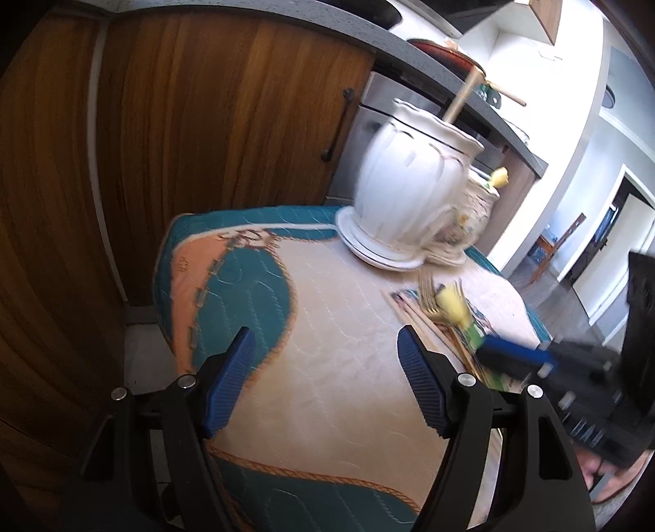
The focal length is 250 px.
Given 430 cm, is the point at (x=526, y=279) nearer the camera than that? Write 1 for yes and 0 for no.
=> 1
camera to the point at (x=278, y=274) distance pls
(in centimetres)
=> 19.3 cm
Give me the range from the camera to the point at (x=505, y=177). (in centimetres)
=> 22.6 cm
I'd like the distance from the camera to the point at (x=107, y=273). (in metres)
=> 0.376 m
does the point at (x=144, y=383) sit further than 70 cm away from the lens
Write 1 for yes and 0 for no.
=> 0
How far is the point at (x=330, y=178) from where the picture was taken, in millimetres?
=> 498 mm
